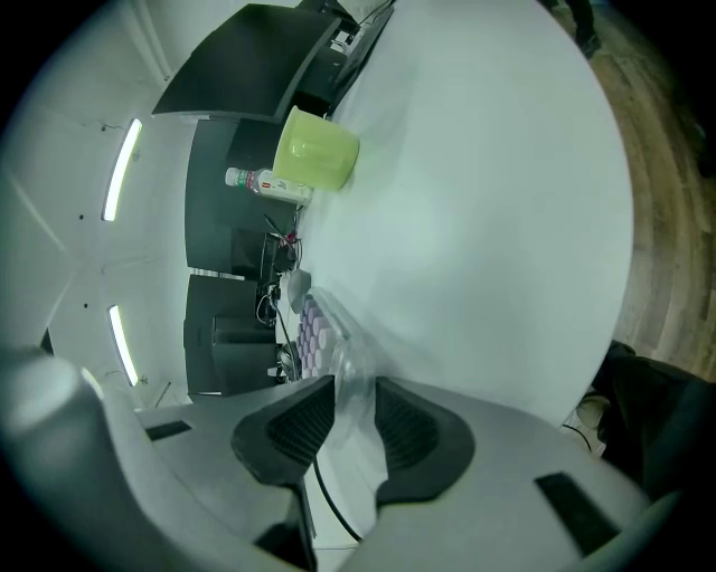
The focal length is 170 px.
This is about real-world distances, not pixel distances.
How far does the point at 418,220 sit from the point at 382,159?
8.5cm

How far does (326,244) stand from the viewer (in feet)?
0.77

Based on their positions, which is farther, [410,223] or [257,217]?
[257,217]

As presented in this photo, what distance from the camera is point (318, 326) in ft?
0.45

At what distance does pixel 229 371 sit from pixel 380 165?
0.72 m

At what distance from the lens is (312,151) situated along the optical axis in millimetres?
139

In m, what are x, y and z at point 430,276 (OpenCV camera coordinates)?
(0.037, -0.010, 0.085)

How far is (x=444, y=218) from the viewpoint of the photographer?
77mm

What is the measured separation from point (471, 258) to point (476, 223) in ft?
0.05

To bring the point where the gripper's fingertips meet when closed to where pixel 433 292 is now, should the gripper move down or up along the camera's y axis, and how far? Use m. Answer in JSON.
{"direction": "up", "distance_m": 0.054}

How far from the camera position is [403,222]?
104mm

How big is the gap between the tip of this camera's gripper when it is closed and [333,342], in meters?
0.03

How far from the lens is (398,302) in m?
0.10

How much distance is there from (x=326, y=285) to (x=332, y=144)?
6.51 inches

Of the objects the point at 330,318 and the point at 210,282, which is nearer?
the point at 330,318

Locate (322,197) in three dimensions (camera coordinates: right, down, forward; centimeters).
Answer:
(-6.6, -17.7, 27.6)

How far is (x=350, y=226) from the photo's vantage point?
169 mm

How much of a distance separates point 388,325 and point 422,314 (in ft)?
0.09

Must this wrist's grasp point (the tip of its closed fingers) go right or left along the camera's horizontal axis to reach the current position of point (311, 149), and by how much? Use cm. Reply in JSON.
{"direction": "left", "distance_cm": 4.2}

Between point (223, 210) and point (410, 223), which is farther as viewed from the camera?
point (223, 210)

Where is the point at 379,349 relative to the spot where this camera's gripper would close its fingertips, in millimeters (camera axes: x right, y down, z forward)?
(21, -15, 10)

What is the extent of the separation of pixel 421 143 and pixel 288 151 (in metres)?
0.13

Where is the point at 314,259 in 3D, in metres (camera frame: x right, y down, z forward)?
(-0.075, -0.059, 0.274)

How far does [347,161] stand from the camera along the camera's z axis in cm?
15.9

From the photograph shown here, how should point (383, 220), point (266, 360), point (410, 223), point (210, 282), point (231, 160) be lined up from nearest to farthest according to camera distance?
point (410, 223) → point (383, 220) → point (231, 160) → point (266, 360) → point (210, 282)

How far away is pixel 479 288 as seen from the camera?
0.205ft

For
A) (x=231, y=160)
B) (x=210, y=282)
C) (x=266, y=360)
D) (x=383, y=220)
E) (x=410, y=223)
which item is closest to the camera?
(x=410, y=223)
